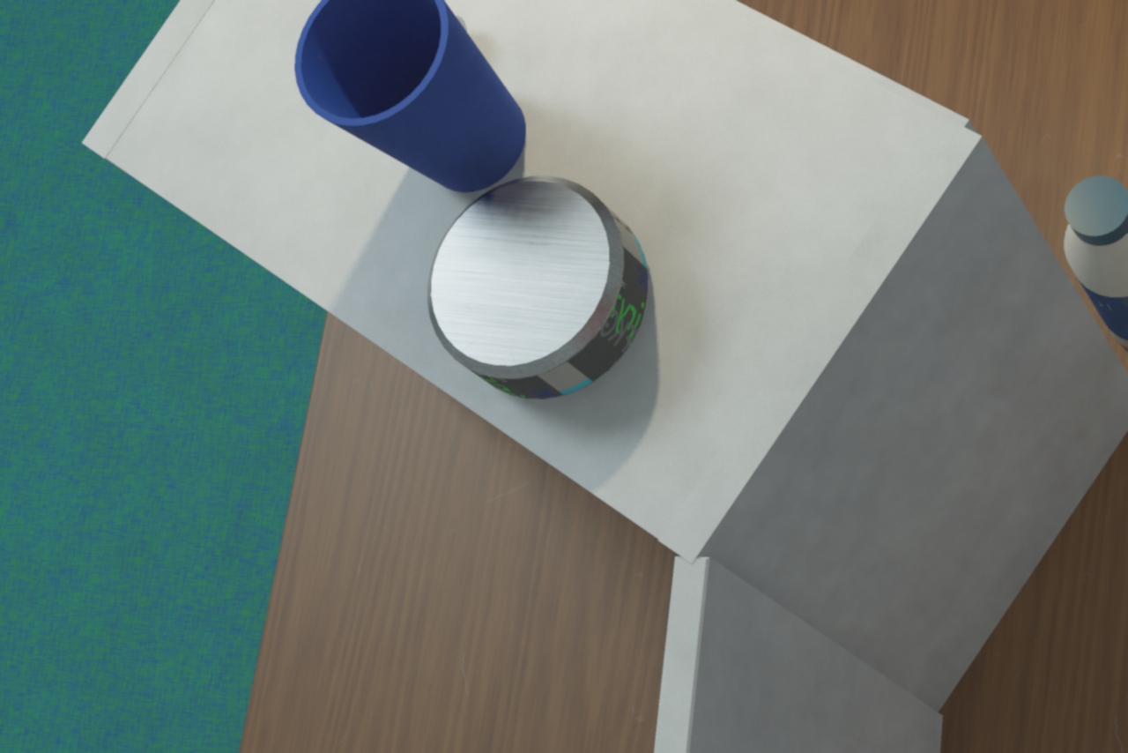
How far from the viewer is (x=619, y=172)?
911 mm

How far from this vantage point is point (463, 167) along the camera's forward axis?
2.988 ft

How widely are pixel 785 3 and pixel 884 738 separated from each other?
1.535 ft

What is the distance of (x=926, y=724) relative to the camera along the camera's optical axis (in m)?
1.105

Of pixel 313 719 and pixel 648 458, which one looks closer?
pixel 648 458

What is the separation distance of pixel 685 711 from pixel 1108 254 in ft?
1.168

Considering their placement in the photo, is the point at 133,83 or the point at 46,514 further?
the point at 46,514

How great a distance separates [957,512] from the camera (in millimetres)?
1021

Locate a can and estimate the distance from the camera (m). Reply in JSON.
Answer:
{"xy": [538, 287], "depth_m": 0.868}

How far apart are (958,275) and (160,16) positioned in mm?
1843

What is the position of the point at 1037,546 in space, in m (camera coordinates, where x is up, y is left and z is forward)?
(-0.085, -0.239, 1.125)

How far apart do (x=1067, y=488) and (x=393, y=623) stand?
39.7 centimetres

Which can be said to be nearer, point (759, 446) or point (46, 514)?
point (759, 446)

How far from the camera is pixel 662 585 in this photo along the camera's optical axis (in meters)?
1.221

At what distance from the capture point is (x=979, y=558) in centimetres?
107.1

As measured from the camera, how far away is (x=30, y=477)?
96.64 inches

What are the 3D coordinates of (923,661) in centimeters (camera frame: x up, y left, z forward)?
(-13.8, -17.4, 108.3)

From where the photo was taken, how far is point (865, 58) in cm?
127.1
